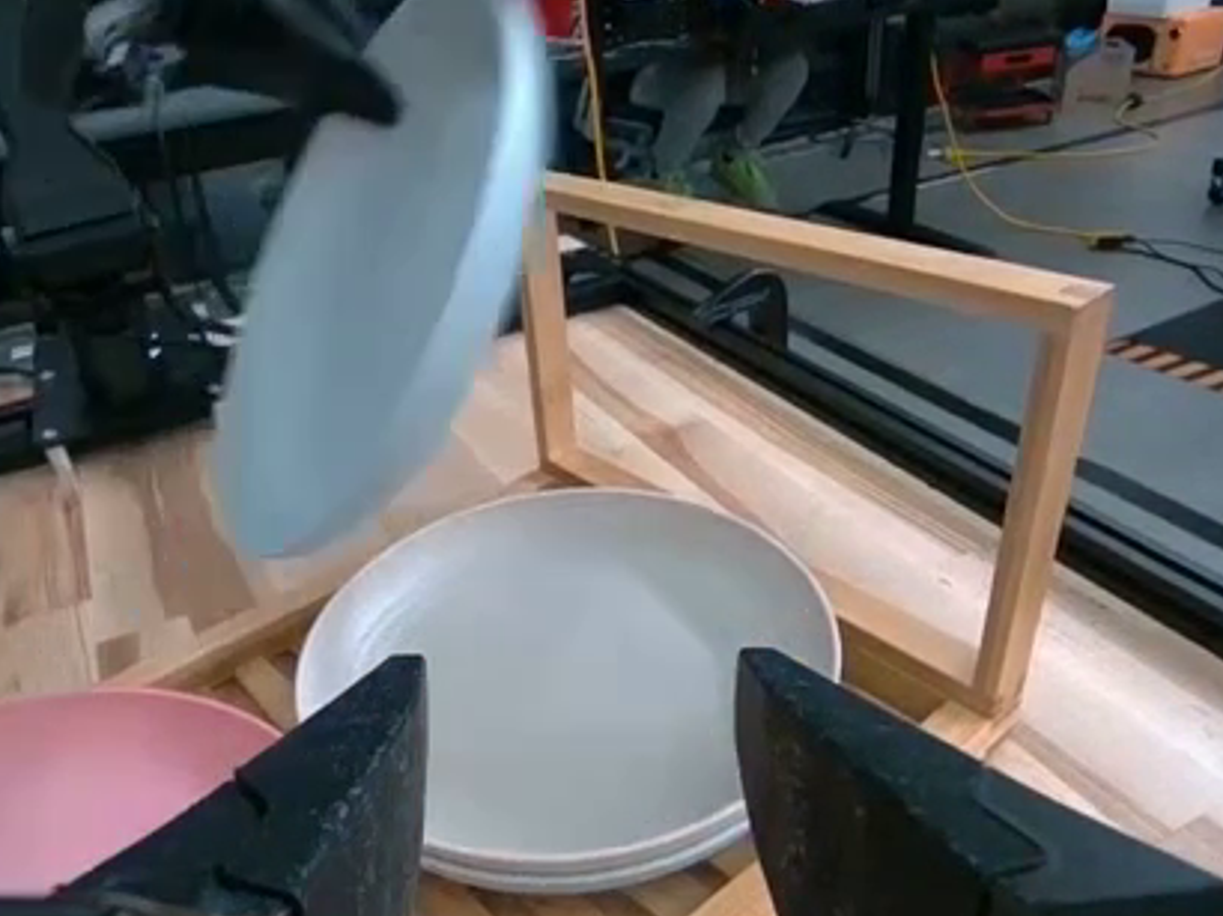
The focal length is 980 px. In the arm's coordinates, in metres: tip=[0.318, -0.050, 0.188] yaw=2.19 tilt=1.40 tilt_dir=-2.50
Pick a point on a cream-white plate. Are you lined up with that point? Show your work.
Cream-white plate: at (565, 660)
Where the gripper would land if lowered straight down: below the picture
Gap right in the picture ≈ -0.005 m
Gap up in the picture ≈ 0.229 m
Picture right, in the arm's axes = (cos(yaw), sin(yaw)) = (cos(2.19), sin(2.19)) = (-0.580, 0.814)
Picture up, in the arm's axes = (-sin(yaw), cos(yaw)) = (-0.814, -0.580)
Move = gap right · picture right + gap up · picture up = -0.005 · (-0.580, 0.814) + 0.229 · (-0.814, -0.580) = (-0.184, -0.137) m
New position = tip + move = (0.318, -0.050) + (-0.184, -0.137) = (0.134, -0.187) m
Distance to move = √((-0.184)² + (-0.137)²) = 0.229 m
Lined up (within 0.02 m)? 0.229 ≥ 0.02, so no
